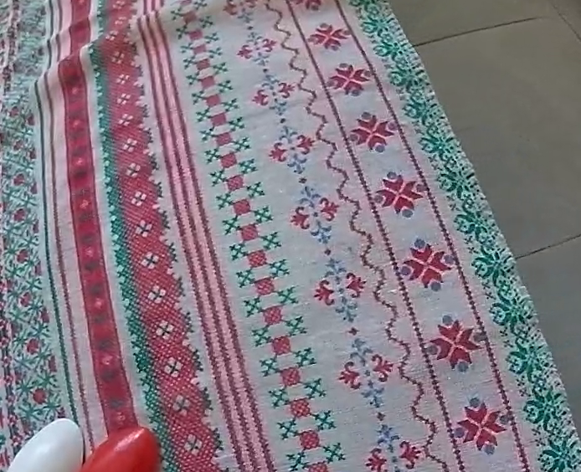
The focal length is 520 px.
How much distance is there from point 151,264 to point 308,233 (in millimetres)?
63

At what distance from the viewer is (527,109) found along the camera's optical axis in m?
0.554

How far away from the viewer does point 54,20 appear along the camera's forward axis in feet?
0.947

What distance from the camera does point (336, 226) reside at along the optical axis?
188mm

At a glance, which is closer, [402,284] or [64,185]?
[402,284]

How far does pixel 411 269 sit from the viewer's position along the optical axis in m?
0.176

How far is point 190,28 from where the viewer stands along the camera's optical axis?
24.1 cm

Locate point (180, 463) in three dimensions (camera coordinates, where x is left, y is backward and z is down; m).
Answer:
(0.040, -0.169, 0.081)

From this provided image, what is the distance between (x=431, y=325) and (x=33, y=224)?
18.2 centimetres

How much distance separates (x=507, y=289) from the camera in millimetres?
169

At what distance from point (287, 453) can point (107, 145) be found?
0.159 metres

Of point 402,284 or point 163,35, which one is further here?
point 163,35

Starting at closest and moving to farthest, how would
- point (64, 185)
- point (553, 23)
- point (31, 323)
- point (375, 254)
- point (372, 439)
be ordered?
point (372, 439)
point (375, 254)
point (31, 323)
point (64, 185)
point (553, 23)

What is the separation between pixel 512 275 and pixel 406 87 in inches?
3.50

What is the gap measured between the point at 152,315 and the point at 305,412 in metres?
0.070

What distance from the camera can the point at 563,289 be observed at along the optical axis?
1.542 feet

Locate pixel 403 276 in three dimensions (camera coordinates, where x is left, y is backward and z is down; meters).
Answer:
(-0.039, -0.176, 0.013)

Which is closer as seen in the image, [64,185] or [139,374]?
[139,374]

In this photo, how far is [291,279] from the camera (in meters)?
0.185

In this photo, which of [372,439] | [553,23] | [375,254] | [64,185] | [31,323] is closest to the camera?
[372,439]

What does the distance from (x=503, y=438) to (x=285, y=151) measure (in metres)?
0.133

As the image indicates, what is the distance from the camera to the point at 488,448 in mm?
150

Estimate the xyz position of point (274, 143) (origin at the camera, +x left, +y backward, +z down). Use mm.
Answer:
(6, -207, -38)
